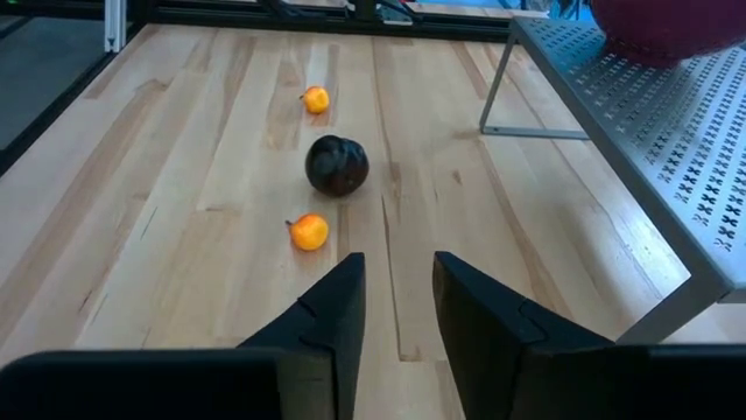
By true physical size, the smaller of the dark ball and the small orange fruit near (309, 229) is the small orange fruit.
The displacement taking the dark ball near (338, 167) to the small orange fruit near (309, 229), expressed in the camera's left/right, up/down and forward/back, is 2.2 cm left, 5.4 cm down and 2.7 cm back.
